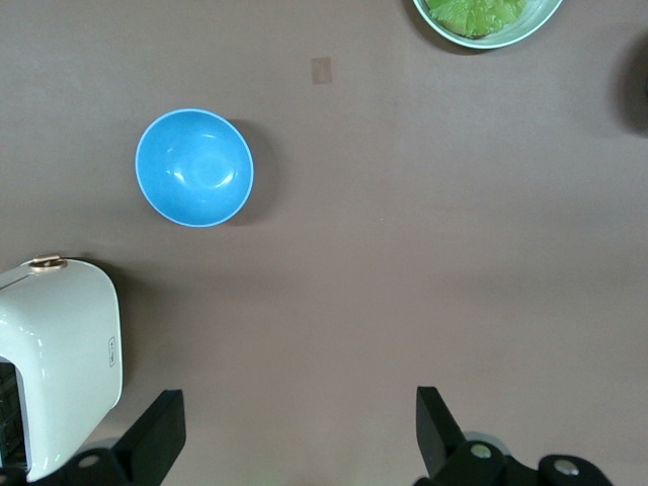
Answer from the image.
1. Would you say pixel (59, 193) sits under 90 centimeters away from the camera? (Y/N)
Y
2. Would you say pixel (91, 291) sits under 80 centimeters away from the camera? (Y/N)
Y
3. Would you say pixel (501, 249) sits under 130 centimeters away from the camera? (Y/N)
Y
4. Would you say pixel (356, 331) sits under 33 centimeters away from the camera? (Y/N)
N
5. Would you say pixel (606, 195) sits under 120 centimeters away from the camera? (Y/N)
Y
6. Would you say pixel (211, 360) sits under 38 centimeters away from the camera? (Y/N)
N
